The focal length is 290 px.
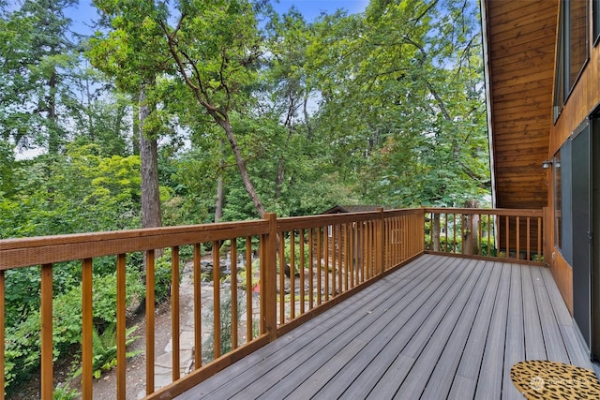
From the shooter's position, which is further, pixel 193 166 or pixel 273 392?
pixel 193 166

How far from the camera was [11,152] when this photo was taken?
9336mm

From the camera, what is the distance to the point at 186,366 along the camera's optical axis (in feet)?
14.2

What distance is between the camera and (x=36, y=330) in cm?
450

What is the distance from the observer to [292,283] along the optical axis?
2.45 metres

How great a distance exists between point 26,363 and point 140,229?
5.06m

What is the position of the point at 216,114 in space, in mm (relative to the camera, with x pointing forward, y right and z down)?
(8398, -2432, -2473)

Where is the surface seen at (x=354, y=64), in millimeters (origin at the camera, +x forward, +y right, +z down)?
(9211, 1744, -4322)

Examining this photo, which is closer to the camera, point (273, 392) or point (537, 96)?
point (273, 392)

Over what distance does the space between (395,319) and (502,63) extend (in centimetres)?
473

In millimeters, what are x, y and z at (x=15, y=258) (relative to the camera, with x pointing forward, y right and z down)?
(1084, -1065, 217)

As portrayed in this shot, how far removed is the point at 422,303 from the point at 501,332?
0.76 meters

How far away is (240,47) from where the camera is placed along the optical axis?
803 centimetres

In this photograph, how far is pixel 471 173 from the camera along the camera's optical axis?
29.4 feet

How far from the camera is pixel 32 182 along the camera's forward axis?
849 cm

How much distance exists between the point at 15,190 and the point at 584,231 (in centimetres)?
1282

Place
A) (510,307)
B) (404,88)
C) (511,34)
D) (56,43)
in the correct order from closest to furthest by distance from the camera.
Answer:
(510,307), (511,34), (404,88), (56,43)

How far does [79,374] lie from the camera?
14.7 feet

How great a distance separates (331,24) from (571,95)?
8276 millimetres

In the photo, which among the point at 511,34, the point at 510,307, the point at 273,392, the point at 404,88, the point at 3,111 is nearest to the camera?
the point at 273,392

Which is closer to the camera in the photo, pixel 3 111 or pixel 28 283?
pixel 28 283

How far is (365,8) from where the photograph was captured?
9.19 metres

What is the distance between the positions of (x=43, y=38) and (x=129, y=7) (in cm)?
1132
